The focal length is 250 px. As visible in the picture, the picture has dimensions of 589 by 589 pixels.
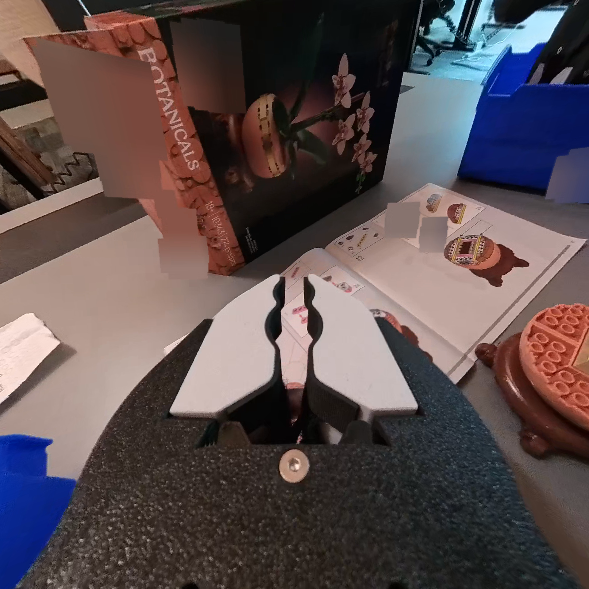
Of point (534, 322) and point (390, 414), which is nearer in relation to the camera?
point (390, 414)

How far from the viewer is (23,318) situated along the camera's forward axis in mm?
259

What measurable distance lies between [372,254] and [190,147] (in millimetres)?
196

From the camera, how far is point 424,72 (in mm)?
2746

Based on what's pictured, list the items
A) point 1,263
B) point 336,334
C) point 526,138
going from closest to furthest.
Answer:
point 336,334, point 526,138, point 1,263

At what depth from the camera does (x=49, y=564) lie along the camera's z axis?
0.042 m

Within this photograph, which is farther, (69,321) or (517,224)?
(517,224)

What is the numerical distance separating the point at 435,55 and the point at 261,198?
4.196m

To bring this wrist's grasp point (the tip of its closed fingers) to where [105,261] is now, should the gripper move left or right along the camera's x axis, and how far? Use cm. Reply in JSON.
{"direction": "left", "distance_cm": 23.6}

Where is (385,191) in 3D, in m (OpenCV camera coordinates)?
(0.126, -0.142, 0.342)

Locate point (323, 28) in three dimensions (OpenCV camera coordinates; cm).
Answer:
(2.1, -19.9, 18.5)

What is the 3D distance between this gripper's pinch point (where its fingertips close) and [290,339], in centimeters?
9.0

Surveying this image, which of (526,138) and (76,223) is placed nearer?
(526,138)

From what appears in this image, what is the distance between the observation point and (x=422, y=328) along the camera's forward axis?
0.209 meters

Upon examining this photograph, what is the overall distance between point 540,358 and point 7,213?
2.237 ft

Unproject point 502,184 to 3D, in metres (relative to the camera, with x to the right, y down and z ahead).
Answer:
(0.274, -0.146, 0.326)

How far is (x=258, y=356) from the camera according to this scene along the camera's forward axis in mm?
79

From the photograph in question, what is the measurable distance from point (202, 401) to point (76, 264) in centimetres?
35.4

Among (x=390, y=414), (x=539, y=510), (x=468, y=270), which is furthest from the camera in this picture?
(x=468, y=270)

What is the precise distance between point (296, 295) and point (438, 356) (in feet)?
0.430

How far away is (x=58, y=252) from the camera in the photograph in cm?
32.9

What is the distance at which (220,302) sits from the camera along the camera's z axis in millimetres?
252

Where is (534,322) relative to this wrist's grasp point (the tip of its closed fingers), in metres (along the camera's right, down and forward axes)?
(0.145, 0.026, 0.006)

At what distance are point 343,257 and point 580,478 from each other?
0.226m

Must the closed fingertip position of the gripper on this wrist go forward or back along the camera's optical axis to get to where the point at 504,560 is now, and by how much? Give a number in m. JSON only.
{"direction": "back", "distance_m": 0.106}

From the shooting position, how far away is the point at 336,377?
0.237 ft

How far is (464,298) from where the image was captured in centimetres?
22.8
